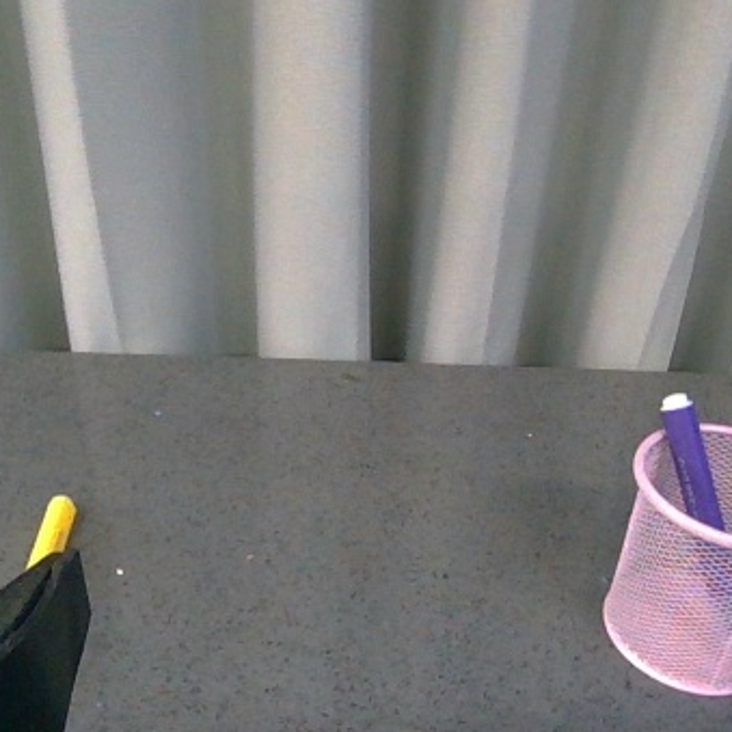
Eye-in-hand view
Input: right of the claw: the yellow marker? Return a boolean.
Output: false
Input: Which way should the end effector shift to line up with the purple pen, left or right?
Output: Right, I think.
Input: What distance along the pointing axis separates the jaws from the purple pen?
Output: 25.6 centimeters along the approach axis.
